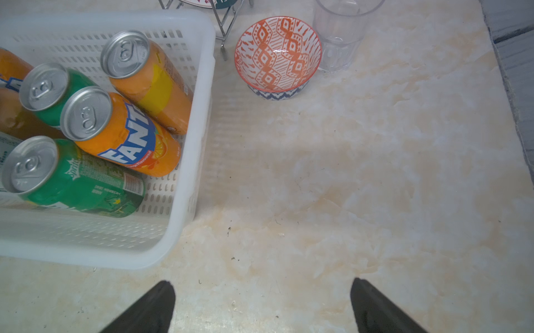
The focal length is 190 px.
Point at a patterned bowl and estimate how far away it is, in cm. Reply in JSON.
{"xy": [279, 52], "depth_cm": 29.1}
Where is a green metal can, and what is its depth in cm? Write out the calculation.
Location: (54, 175)
Edge pixels: (69, 209), (78, 148)
Size in the image = √((78 − 69)² + (209 − 148)²) = 62 px
Real size ≈ 5.8 cm
Depth = focal length × real size / size in the image = 190 × 5.8 / 62 = 17.8 cm
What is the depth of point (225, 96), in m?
0.303
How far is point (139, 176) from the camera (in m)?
0.265
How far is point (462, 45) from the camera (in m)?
0.283
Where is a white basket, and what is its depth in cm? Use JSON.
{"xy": [51, 235], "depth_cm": 18.2}
